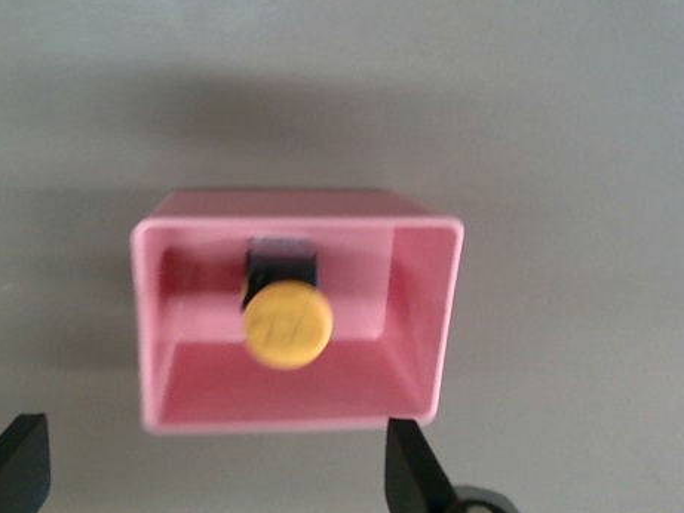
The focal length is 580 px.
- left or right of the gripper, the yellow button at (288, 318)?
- Going by the photo, right.
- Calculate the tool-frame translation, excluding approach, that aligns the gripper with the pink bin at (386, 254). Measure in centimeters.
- It's 8.5 cm right and 2.3 cm up in the gripper's frame.
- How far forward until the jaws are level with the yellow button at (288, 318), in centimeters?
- 8.4 cm in the pointing direction.
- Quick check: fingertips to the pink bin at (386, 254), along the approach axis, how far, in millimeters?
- 168 mm along the approach axis.
